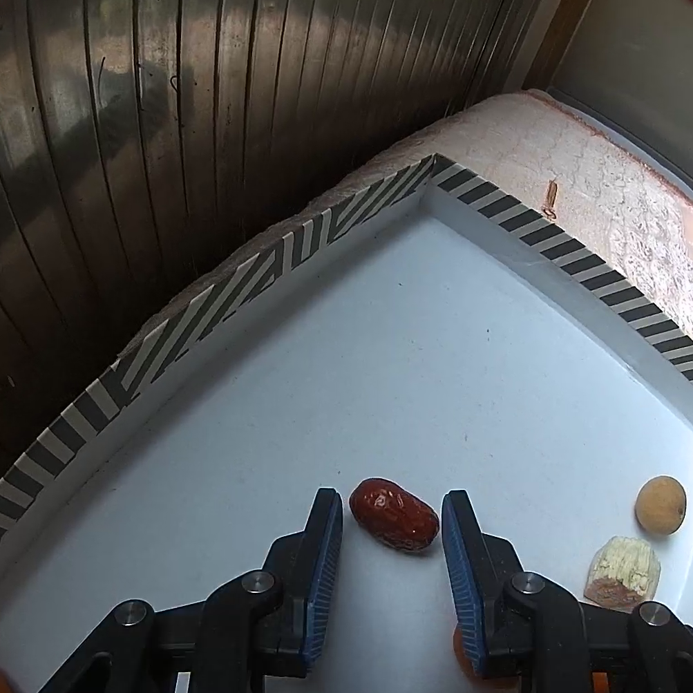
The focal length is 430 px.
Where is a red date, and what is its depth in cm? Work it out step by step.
Position in the image: (393, 525)
Edges: (355, 489), (432, 542)
Span in the image = sqrt((432 - 355)^2 + (542 - 489)^2) = 93 px
Physical span: about 2.9 cm
Depth = focal length * physical span / span in the image = 430 * 2.9 / 93 = 13.4 cm
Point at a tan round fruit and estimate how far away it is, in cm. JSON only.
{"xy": [660, 504], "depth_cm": 14.4}
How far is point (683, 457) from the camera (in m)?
0.184
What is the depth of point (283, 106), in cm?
19.9
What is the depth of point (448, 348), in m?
0.176
